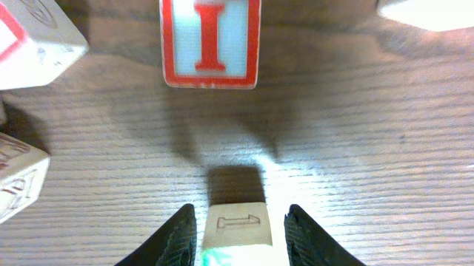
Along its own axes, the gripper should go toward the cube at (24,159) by 4 inches left and 1 inch up.
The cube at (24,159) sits 4 inches from the camera.
